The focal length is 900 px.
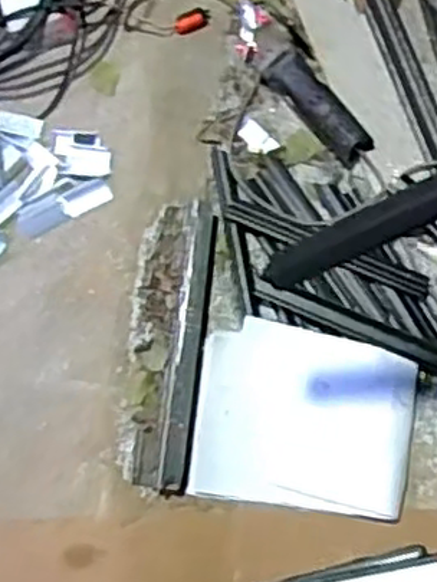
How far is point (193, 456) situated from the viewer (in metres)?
1.248

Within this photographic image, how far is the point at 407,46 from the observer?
52.45 inches

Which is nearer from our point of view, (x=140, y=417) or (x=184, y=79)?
(x=140, y=417)

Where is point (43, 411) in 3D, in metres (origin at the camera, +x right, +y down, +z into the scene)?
(-0.228, 0.157, 1.230)

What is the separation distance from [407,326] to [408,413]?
0.119 m

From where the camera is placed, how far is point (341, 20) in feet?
4.402

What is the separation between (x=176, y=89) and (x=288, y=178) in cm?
21.6

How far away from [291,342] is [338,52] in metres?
0.446

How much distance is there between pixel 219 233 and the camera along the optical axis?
1287 millimetres

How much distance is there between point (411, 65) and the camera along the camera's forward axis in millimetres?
1326

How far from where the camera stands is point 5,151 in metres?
1.298

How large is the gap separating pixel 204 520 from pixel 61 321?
0.329m

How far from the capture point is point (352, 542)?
1177mm

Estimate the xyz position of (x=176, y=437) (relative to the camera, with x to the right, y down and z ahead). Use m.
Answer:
(-0.052, 0.185, 1.175)

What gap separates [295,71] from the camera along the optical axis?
1.293 metres

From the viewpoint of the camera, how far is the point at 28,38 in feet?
4.259

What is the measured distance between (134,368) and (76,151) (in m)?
0.315

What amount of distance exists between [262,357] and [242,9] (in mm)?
539

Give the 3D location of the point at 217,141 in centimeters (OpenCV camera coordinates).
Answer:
(-0.1, -22.0, 131.9)

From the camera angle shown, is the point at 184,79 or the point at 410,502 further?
the point at 184,79
